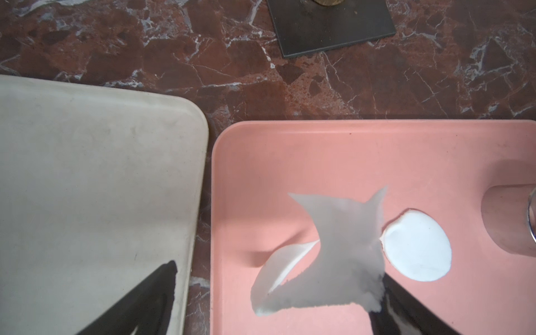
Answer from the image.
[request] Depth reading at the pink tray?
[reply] ~20.5 cm
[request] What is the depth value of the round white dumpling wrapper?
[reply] ~18.5 cm
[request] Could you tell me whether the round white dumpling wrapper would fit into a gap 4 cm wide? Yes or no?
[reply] no
